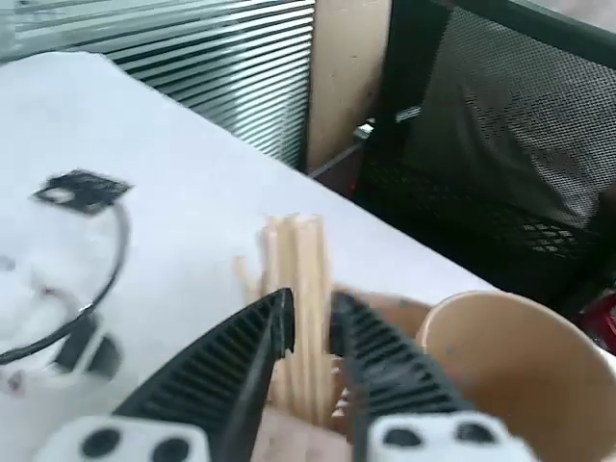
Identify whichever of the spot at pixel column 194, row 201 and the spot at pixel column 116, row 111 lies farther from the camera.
the spot at pixel column 116, row 111
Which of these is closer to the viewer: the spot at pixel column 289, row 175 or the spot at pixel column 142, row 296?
the spot at pixel column 142, row 296
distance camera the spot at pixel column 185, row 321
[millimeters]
357 millimeters
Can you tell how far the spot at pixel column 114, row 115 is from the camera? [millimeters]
535 millimeters
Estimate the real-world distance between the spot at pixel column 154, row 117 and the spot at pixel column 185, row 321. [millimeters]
296 millimeters
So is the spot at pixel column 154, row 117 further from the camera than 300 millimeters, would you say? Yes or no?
yes
